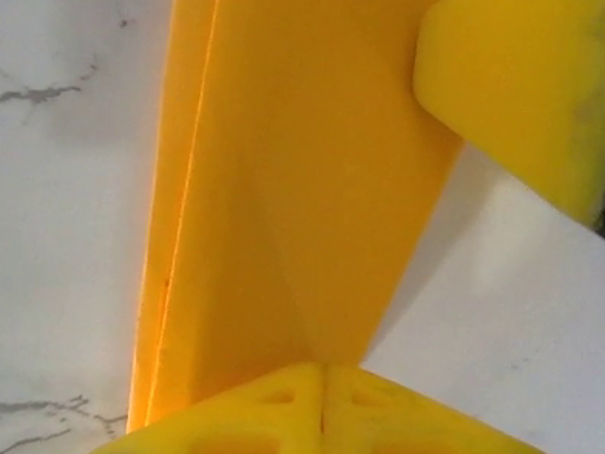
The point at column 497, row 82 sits 7 cm from the camera.
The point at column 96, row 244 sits 8 cm from the camera.
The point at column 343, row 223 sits 9 cm from the camera.
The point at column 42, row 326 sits 7 cm from the camera.
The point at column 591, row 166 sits 6 cm from the camera.
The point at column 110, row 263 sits 8 cm from the camera.
